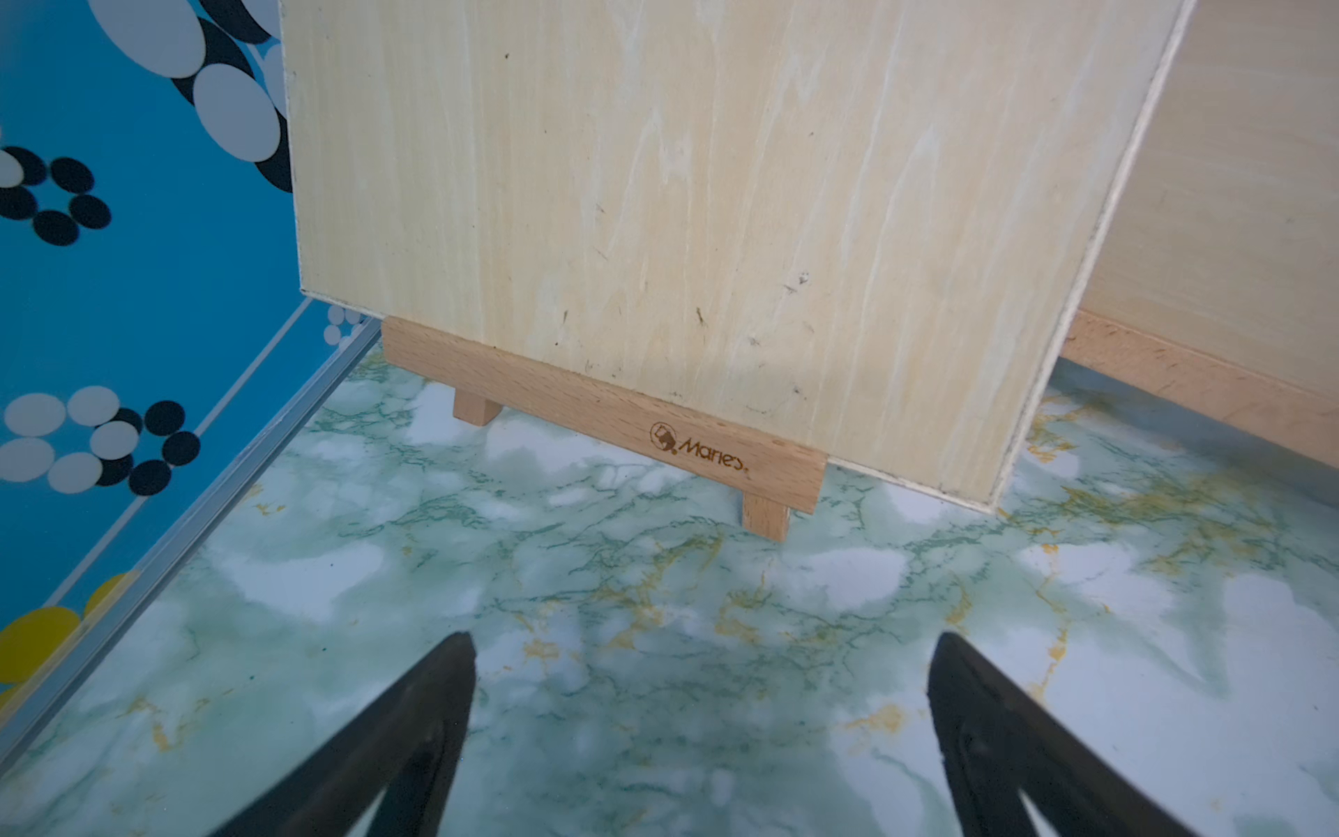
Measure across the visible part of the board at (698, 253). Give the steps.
Physical size ≈ 30.3 cm
Opposite edges: (300, 253), (1095, 253)
Size in pixels = 1095 - 300 = 795 px
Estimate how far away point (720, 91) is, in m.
0.146
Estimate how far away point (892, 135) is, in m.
0.135
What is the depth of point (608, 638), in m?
0.172
